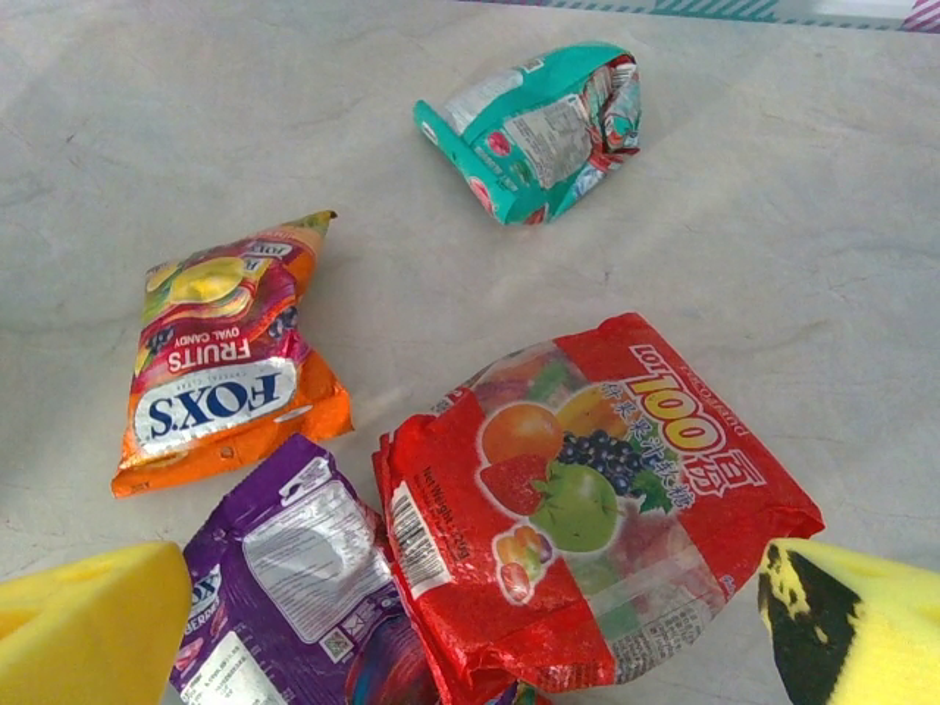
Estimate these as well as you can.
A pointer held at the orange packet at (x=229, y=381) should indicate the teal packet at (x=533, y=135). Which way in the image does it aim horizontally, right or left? Right
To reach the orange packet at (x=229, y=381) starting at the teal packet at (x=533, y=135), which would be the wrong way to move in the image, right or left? Right
